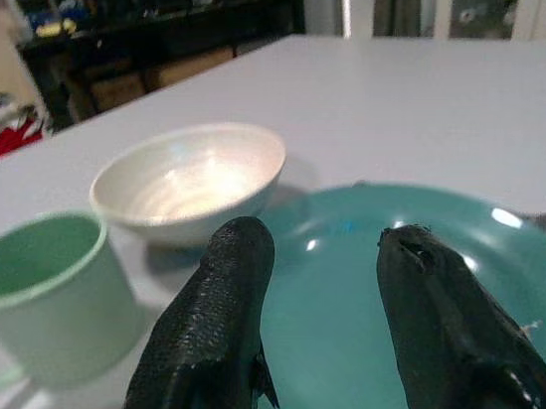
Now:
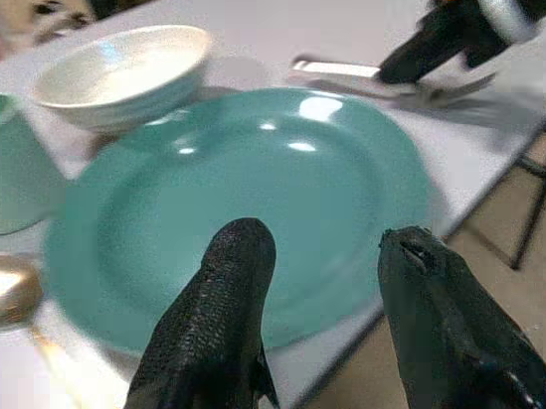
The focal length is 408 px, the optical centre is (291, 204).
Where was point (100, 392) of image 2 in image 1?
out of view
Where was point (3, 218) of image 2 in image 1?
[83, 364]
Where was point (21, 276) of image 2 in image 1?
out of view
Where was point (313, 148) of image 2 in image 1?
hidden
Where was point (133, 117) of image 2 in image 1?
hidden
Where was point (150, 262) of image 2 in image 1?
[300, 403]
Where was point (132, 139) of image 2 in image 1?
hidden
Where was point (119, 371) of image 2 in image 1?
out of view
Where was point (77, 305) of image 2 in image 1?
out of view
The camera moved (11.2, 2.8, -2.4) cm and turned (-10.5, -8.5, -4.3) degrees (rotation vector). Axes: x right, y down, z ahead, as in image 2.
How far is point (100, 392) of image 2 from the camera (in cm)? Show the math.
Match in image 1: out of view, so can't triangulate
Depth ~ 19.6 cm
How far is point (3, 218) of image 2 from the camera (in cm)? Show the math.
Match in image 1: (83, 364)
Lens distortion: small
With the camera's turn undone = (83, 364) rotated by (10.5, 8.5, 4.3) degrees = (155, 264)
Shift in x = 155 - 3 = 152 px
Pixels from centre = 155 - 291 = -136 px
Depth = (focal length * move right - pixels from centre * move ahead) / shift = (408 * 11.2 - (-136) * (-2.4)) / 152 = (4569.6 - 326.4) / 152 = 4243.2 / 152 = 27.9 cm
